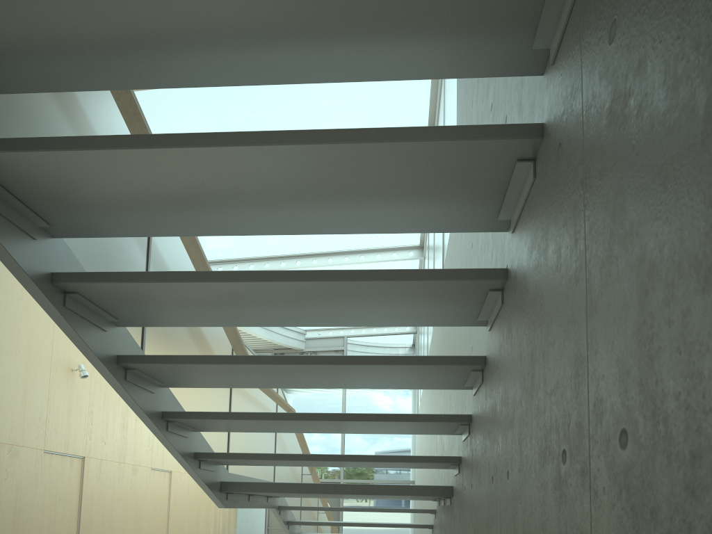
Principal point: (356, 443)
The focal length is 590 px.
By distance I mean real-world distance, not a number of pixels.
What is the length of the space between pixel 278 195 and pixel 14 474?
6.28 m

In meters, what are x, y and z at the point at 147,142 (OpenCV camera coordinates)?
(-0.52, -0.76, 1.48)

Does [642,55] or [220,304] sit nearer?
[642,55]

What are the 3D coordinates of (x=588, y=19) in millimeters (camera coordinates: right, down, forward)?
(420, -767, 1066)

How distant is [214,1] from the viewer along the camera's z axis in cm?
123

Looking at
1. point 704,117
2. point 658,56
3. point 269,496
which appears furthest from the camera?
point 269,496

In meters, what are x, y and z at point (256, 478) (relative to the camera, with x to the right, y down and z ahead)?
(-0.82, 0.29, 4.83)

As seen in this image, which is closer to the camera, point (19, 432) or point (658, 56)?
point (658, 56)

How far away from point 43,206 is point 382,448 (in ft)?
46.0

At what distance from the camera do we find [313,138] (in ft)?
4.76

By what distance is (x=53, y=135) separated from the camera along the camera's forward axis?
6.66 ft

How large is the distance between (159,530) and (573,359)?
1060 centimetres

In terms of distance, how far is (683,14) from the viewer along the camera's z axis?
70 centimetres

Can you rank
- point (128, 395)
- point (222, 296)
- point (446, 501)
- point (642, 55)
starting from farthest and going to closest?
point (446, 501)
point (128, 395)
point (222, 296)
point (642, 55)

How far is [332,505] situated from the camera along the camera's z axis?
15684 millimetres

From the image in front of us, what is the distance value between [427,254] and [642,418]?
9.16 metres

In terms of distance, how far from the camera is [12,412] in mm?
6641

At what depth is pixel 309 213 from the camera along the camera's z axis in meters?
1.79

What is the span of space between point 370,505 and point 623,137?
48.6 ft

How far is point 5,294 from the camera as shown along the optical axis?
6.50 meters

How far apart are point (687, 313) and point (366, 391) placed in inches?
601

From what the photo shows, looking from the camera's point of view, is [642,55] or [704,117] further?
[642,55]

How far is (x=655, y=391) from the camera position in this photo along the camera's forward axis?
30.0 inches
